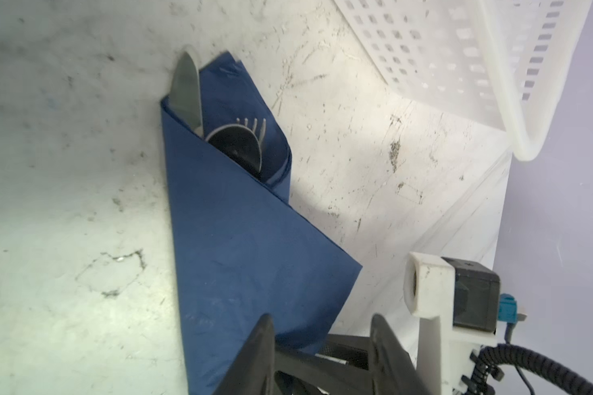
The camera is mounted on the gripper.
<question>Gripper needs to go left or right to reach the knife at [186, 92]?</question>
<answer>Left</answer>
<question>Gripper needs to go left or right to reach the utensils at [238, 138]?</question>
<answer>Left</answer>
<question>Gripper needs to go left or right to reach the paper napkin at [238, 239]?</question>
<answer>Left</answer>
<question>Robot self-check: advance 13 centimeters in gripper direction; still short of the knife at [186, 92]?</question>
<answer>No</answer>
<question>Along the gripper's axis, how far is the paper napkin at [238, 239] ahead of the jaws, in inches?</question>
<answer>Approximately 2.5 inches</answer>
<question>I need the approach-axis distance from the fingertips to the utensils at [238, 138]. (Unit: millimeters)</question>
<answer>Approximately 78 millimeters</answer>
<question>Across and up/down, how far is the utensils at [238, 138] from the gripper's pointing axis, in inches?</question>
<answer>1.8 inches to the left and 1.5 inches up</answer>
